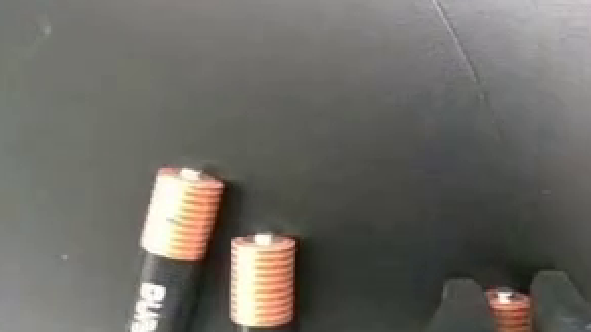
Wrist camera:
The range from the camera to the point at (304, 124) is 0.12 m.
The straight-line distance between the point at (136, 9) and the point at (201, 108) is 0.02 m.
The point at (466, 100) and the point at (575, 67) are 0.02 m apart.
